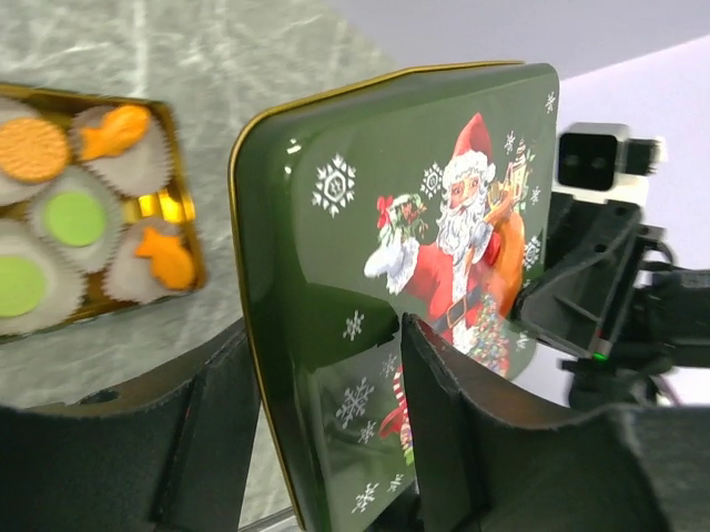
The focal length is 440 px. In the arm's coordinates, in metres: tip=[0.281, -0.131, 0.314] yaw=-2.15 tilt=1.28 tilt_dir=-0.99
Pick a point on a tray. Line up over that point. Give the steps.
Tray: at (171, 204)
Spot straight below the gripper: (336, 320)
Offset right in the picture ≈ 0.085 m (as if seen from straight overhead; perspective puts the point's pixel left of the landing spot)
Offset up in the picture ≈ 0.122 m
Picture right, in the arm's axes = (cos(yaw), sin(yaw)) = (cos(-2.15), sin(-2.15)) = (-0.547, -0.837)
Picture up, in the arm's axes = (-sin(yaw), cos(yaw)) = (0.837, -0.547)
Move = offset right × picture right + offset up × picture up = 0.085 × (-0.547, -0.837) + 0.122 × (0.837, -0.547) = (0.056, -0.138) m
Goal = tip + move = (0.281, -0.131) + (0.056, -0.138) = (0.337, -0.269) m
Length of the move = √(0.056² + (-0.138)²) = 0.149 m
Lined up to begin with (within 0.02 m)? 0.149 ≥ 0.02, so no
